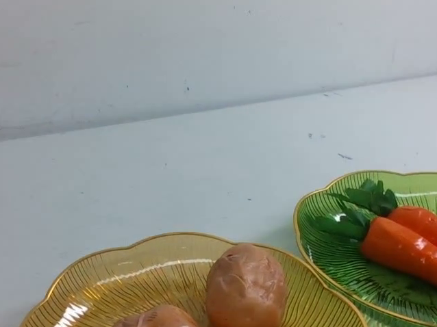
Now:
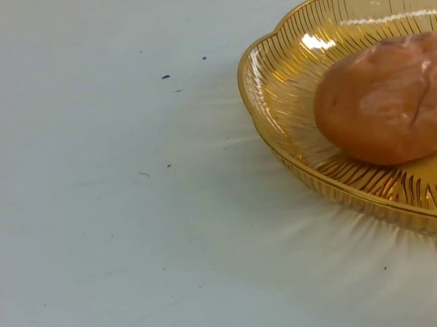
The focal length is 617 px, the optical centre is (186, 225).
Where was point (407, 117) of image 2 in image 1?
out of view
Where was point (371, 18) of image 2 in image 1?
[123, 273]
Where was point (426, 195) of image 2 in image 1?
out of view
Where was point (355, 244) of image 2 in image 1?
out of view
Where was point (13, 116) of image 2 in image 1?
out of view
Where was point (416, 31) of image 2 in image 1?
[159, 279]
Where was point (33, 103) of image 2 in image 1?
out of view
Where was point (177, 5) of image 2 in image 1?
out of view
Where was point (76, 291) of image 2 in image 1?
out of view
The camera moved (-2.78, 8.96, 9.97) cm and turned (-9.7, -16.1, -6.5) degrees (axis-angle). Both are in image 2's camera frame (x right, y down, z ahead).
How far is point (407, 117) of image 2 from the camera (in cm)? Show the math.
In image 1: out of view, so can't triangulate
Depth ≈ 29.7 cm
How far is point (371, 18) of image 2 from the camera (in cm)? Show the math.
In image 1: (123, 273)
Lens distortion: small
With the camera's turn undone = (123, 273) rotated by (9.7, 16.1, 6.5) degrees = (299, 170)
Disparity in y = 170 - 18 = 152 px
Pixels from centre = 170 - 225 = -55 px
Depth = (focal length × move down - pixels from centre × move ahead) / disparity = (617 × 8.96 - (-55) × 9.97) / 152 = (5528.32 - (-548.35)) / 152 = 6076.67 / 152 = 40.0 cm
